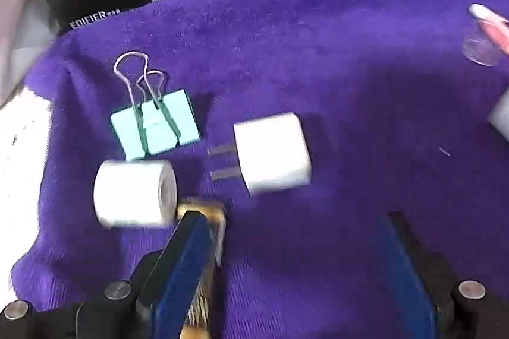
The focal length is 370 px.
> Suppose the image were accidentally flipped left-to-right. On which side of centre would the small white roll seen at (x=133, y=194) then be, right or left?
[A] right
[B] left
A
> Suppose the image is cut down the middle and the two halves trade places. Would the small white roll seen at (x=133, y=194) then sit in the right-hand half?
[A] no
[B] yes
B
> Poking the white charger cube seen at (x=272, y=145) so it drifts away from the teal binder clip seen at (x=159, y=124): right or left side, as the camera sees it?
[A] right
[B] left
B
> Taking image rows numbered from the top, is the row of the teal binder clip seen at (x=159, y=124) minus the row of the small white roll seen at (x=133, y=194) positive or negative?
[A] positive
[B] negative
B
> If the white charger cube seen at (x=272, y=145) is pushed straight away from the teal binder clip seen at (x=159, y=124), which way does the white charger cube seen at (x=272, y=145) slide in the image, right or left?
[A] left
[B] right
B
